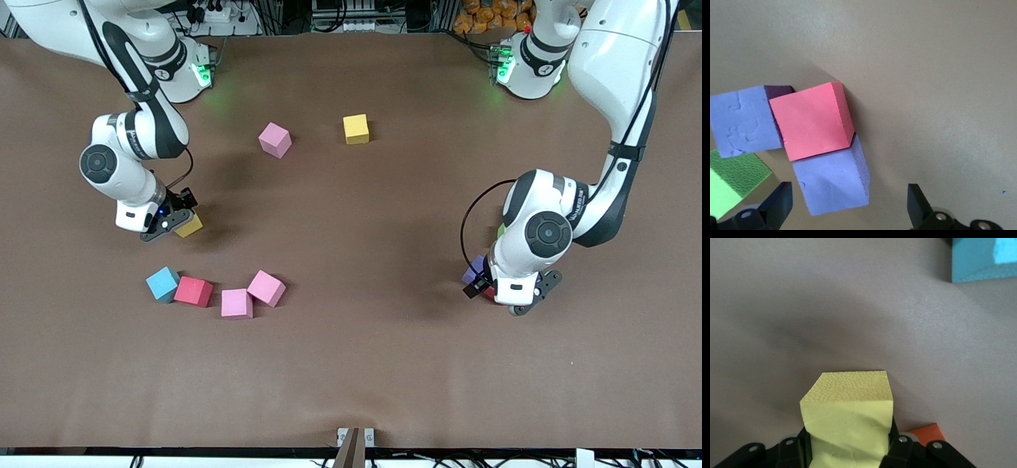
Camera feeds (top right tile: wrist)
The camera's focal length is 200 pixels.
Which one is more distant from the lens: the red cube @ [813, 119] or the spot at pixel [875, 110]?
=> the spot at pixel [875, 110]
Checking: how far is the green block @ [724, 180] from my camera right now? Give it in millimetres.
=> approx. 190 millimetres
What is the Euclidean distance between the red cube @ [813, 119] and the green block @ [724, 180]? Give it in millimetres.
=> approx. 112 millimetres
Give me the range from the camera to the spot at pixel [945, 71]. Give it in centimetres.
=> approx. 22.0 centimetres
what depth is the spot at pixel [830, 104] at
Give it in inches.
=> approx. 6.8 inches
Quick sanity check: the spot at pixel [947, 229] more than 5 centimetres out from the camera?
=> yes
